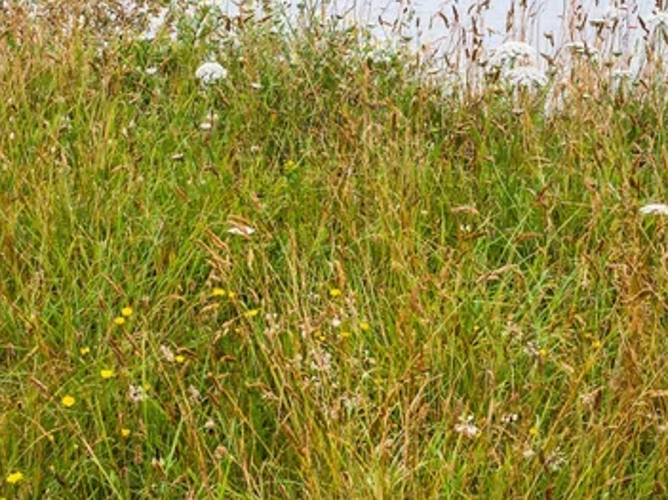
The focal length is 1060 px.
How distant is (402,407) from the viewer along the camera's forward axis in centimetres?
228

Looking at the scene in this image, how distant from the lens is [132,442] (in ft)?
7.89

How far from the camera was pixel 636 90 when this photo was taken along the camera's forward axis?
433 cm

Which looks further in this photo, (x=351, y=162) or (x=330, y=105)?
(x=330, y=105)

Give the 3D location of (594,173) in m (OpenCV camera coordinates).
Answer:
(0.89, -0.26, 3.59)

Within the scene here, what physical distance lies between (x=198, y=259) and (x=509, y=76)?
170 centimetres

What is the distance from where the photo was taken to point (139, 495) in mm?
2269

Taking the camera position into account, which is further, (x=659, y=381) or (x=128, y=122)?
(x=128, y=122)

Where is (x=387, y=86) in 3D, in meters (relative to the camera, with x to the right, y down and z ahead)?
(0.22, -0.69, 4.43)

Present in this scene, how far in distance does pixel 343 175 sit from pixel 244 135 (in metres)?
0.70

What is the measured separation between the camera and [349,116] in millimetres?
3565

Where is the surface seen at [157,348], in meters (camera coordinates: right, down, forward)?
(-0.43, 0.24, 2.58)

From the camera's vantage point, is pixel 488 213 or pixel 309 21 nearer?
pixel 488 213

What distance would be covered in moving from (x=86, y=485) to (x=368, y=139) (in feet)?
5.29

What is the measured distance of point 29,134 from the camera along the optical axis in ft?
12.2

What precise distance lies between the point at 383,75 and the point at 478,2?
548 mm

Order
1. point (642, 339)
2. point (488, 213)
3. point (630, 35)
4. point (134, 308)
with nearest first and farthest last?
point (642, 339)
point (134, 308)
point (488, 213)
point (630, 35)

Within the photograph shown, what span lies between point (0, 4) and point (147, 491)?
12.7ft

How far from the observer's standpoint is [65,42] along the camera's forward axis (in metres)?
4.41

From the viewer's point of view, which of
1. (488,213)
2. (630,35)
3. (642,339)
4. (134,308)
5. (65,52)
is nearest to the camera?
(642,339)

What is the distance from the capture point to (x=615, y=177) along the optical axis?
342 centimetres

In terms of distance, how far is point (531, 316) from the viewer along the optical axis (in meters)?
2.63

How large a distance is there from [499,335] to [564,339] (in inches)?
7.1
